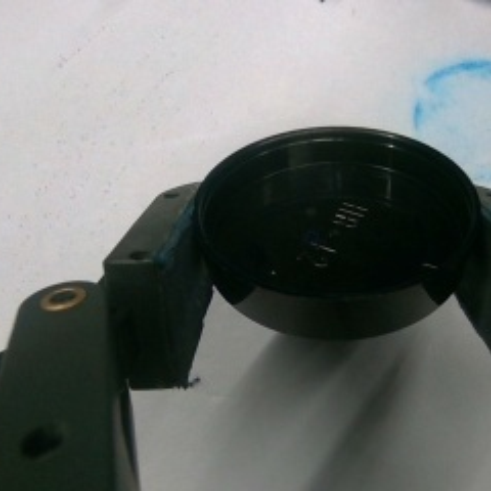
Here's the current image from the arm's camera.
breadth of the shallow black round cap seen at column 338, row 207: 1.9 in
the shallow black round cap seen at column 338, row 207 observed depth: 3.9 in
